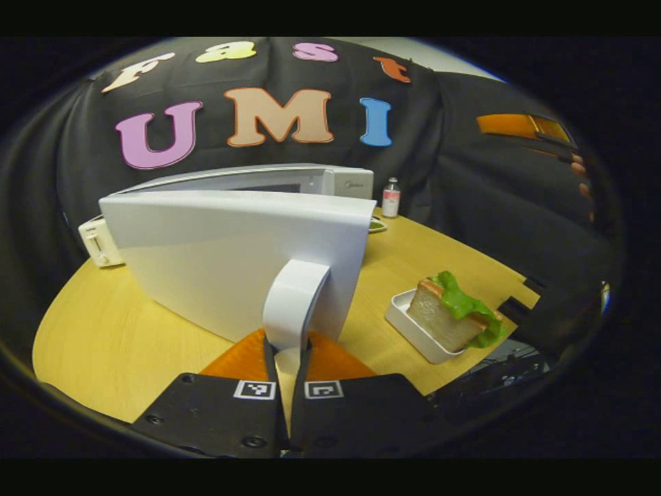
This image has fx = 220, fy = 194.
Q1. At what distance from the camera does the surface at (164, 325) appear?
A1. About 243 mm.

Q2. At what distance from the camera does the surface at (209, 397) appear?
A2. About 52 mm.

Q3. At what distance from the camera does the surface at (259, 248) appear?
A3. About 120 mm.

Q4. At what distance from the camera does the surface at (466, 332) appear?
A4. About 189 mm.

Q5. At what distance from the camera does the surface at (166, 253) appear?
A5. About 155 mm.

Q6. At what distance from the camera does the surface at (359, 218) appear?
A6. About 98 mm.

